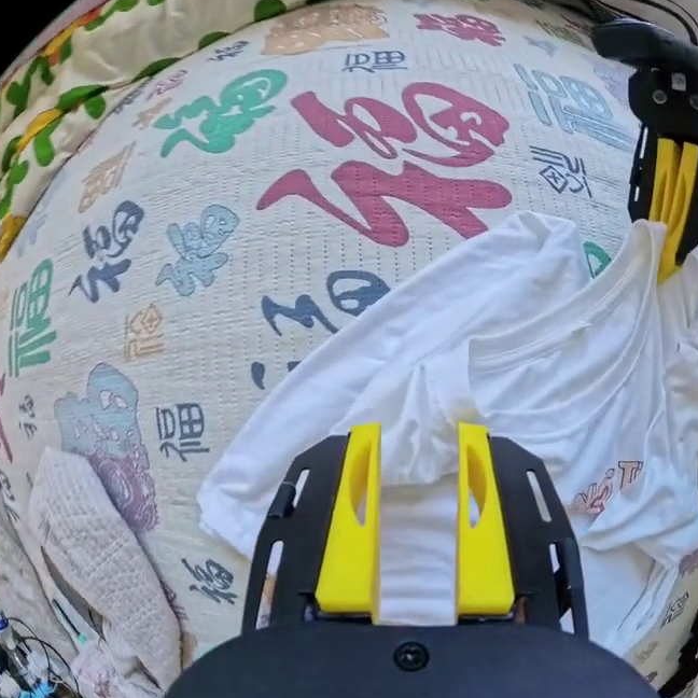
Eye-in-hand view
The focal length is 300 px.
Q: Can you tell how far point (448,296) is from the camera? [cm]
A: 21.7 centimetres.
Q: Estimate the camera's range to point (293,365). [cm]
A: 22.8 centimetres.
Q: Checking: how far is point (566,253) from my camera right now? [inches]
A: 8.0 inches.
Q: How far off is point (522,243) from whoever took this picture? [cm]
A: 21.4 centimetres.
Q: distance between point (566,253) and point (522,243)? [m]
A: 0.038 metres.
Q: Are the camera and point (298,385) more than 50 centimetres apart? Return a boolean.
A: False
